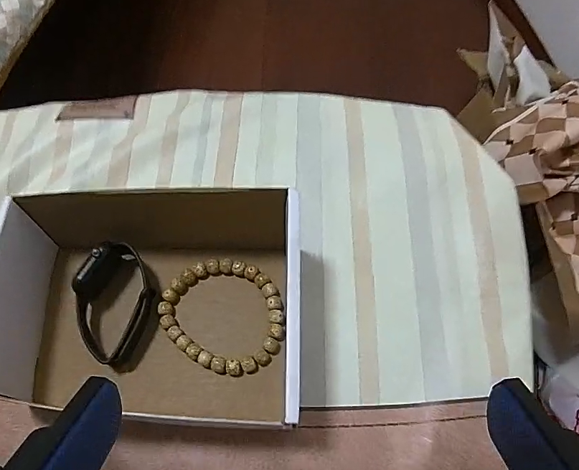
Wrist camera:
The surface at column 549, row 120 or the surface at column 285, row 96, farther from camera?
the surface at column 549, row 120

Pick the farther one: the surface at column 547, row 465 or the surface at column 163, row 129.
the surface at column 163, row 129

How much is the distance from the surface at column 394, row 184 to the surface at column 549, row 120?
around 41.1 cm

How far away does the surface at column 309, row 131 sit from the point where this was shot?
around 33.3 cm

